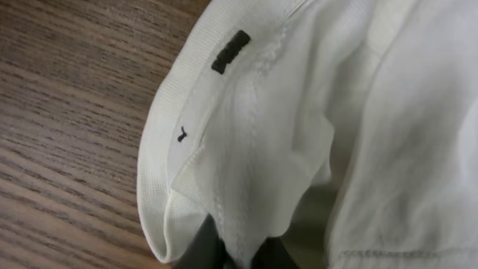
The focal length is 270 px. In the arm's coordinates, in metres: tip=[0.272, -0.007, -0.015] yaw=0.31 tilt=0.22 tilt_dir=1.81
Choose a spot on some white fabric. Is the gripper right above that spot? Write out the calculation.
White fabric: at (371, 68)
Going straight down, the gripper lands at: (236, 215)
Error right in the image ≈ 0.044 m
Error up in the image ≈ 0.052 m
Image right, in the arm's axes = (cos(yaw), sin(yaw)) = (cos(0.31), sin(0.31)) = (0.952, 0.305)
Image up, in the arm's axes = (-sin(yaw), cos(yaw)) = (-0.305, 0.952)
Move = error right × image right + error up × image up = 0.044 × (0.952, 0.305) + 0.052 × (-0.305, 0.952) = (0.026, 0.063) m
New position = tip + move = (0.272, -0.007) + (0.026, 0.063) = (0.298, 0.056) m
Length of the move = √(0.026² + 0.063²) = 0.068 m
Lined up (within 0.02 m)? 0.068 ≥ 0.02, so no
